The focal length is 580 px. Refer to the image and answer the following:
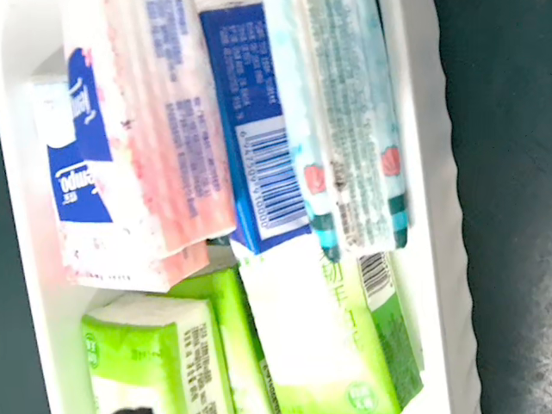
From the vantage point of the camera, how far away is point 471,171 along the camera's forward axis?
8.32 inches

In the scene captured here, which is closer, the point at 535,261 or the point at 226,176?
the point at 226,176

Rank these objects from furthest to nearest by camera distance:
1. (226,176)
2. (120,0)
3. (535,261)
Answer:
(535,261)
(226,176)
(120,0)

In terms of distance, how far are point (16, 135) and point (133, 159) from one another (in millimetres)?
94

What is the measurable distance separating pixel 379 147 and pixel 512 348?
116 millimetres

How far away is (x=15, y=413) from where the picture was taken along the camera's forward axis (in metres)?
0.40

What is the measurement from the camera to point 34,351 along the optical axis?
379 millimetres

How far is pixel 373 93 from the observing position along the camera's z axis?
146 mm

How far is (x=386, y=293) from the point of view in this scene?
0.23m

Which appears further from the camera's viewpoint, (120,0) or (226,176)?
(226,176)

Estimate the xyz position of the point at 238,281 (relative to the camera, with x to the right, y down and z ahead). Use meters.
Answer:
(-0.012, 0.027, 0.248)

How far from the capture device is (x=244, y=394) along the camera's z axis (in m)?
0.25

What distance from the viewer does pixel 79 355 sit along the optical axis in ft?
0.86

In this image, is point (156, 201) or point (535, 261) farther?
point (535, 261)

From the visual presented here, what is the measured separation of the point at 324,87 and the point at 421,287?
5.9 centimetres

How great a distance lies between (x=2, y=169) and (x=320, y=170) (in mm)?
266

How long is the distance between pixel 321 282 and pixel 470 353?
5.9 centimetres

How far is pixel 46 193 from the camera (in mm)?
247

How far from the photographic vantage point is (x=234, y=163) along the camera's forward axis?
7.54 inches

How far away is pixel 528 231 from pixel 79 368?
0.18 meters

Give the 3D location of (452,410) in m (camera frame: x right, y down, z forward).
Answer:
(0.053, 0.055, 0.172)

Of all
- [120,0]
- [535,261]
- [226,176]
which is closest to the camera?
[120,0]

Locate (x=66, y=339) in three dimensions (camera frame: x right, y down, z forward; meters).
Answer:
(-0.078, 0.046, 0.259)
